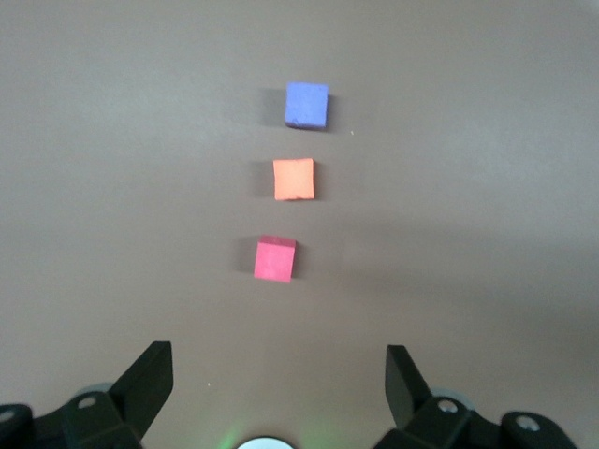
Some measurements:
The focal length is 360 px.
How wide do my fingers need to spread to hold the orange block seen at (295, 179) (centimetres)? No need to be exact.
6 centimetres
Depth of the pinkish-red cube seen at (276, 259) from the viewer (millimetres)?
587 millimetres
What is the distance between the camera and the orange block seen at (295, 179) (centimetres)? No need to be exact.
56 centimetres
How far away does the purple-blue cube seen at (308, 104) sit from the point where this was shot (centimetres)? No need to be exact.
54 centimetres
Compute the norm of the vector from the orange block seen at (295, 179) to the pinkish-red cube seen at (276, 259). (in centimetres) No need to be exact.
13 centimetres
